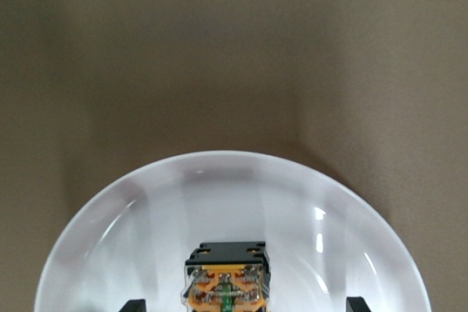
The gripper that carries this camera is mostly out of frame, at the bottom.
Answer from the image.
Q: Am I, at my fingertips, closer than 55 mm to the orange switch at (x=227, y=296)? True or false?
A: True.
